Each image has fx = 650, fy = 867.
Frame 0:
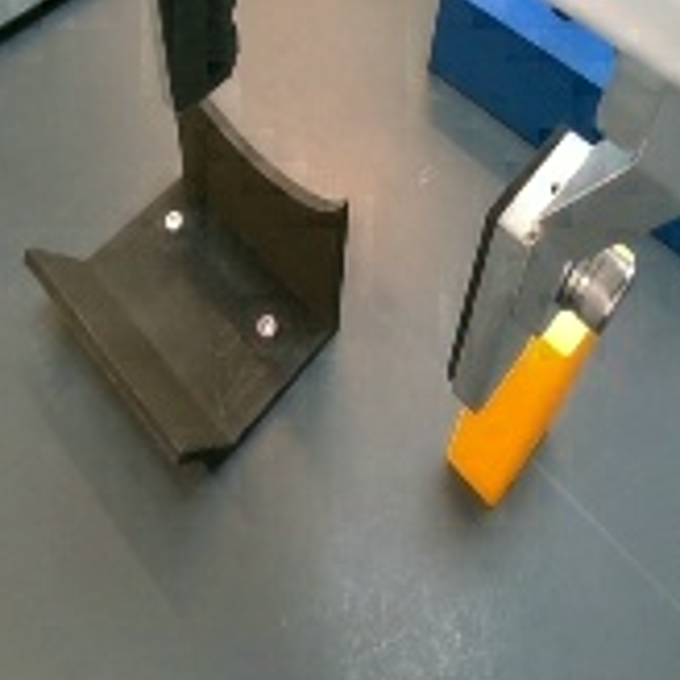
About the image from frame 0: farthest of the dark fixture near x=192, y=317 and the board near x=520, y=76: board
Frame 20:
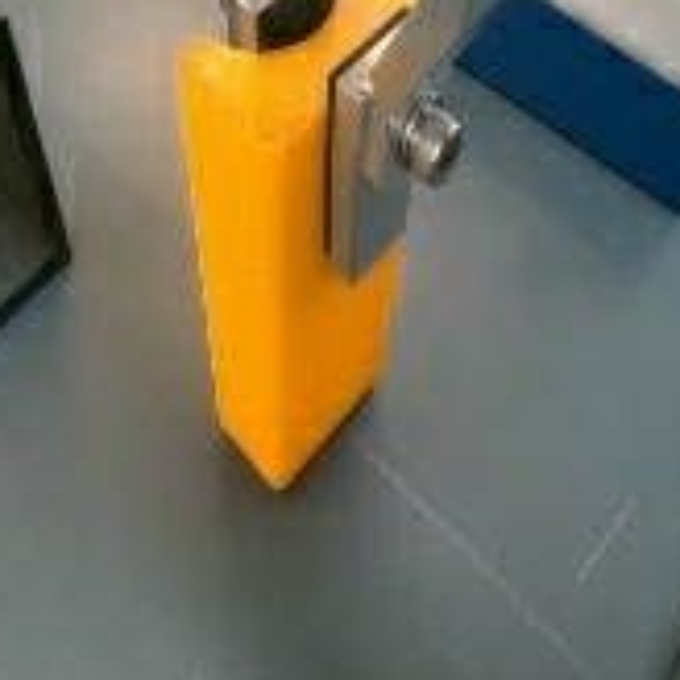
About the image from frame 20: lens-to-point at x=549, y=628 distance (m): 0.19
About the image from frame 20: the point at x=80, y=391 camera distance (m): 0.20
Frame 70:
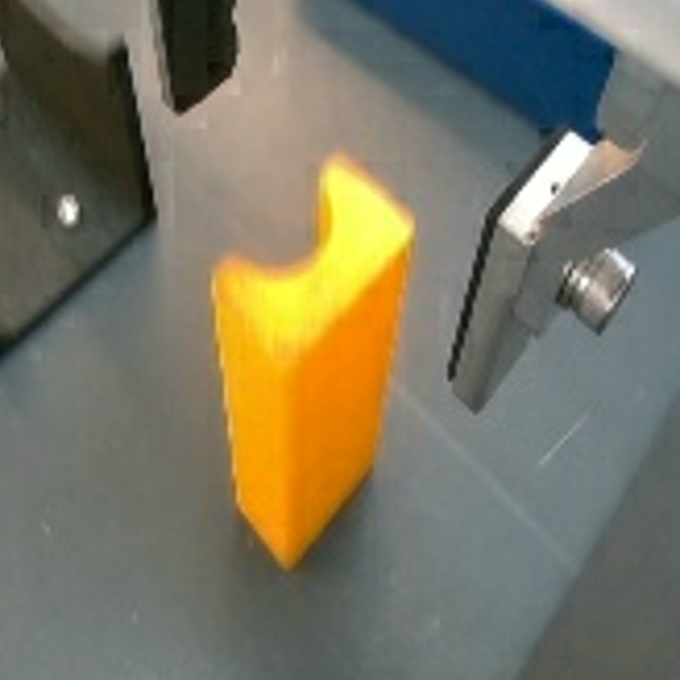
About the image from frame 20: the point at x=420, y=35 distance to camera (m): 0.12
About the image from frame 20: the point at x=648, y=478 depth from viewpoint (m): 0.21
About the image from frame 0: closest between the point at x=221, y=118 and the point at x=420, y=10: point at x=221, y=118
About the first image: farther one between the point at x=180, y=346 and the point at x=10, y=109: point at x=10, y=109
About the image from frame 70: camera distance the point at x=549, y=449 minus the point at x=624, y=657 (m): 0.06
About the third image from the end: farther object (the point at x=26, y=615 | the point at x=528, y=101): point at x=528, y=101
